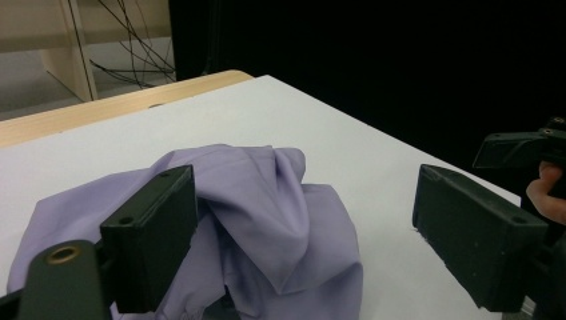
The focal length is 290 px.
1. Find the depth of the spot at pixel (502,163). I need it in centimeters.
It's 19.0 cm away.
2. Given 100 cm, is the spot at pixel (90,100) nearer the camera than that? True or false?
false
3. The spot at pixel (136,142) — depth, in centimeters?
I'd estimate 38.2 cm.
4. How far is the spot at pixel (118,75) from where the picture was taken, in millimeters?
Maybe 1881 mm.
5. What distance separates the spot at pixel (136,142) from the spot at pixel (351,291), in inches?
Around 12.8 in, point to point.
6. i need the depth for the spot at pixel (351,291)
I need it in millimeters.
I'd say 198 mm.
